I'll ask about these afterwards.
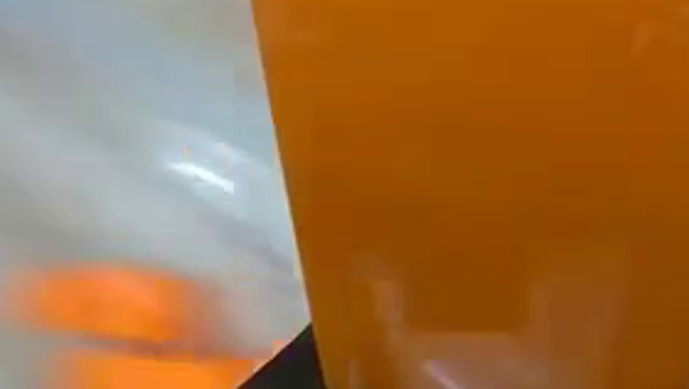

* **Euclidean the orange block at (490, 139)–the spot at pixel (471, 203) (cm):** 0.6
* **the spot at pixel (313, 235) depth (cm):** 7.1
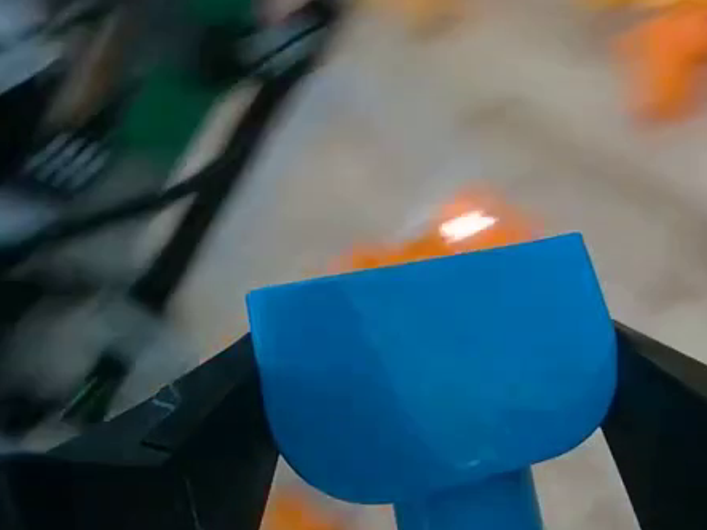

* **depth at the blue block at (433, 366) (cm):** 8.1
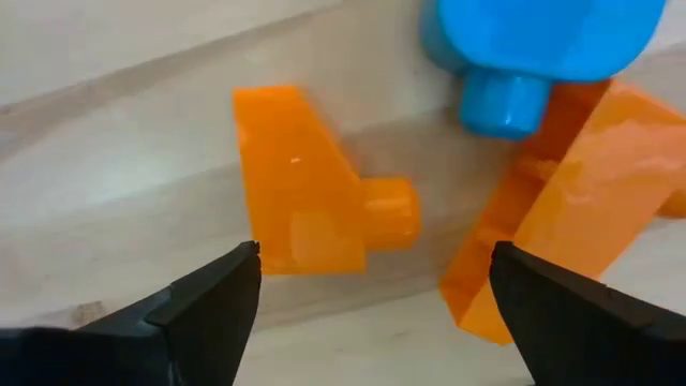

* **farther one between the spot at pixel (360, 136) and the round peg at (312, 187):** spot at pixel (360, 136)
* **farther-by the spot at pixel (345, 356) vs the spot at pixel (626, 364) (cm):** 10.5
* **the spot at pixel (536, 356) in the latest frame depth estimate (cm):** 8.4
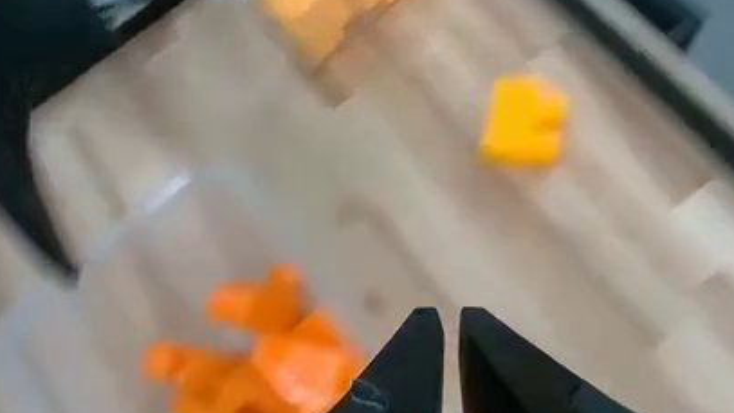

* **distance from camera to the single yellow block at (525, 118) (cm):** 45.2
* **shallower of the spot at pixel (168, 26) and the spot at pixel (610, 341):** spot at pixel (610, 341)
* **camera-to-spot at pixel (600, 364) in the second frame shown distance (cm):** 8.3
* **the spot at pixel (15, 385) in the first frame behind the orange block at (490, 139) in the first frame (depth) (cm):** 34.5
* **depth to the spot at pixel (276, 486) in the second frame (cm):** 49.9
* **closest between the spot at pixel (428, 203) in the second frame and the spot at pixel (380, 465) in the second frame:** spot at pixel (380, 465) in the second frame
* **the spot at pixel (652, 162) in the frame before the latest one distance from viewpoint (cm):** 10.6
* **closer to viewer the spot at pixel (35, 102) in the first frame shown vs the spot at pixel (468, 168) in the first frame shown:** spot at pixel (468, 168) in the first frame shown
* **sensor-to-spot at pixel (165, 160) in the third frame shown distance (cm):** 14.0
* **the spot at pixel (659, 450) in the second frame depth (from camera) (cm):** 7.6
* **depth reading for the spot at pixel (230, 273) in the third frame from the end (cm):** 64.8
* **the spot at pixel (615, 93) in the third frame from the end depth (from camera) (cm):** 34.7
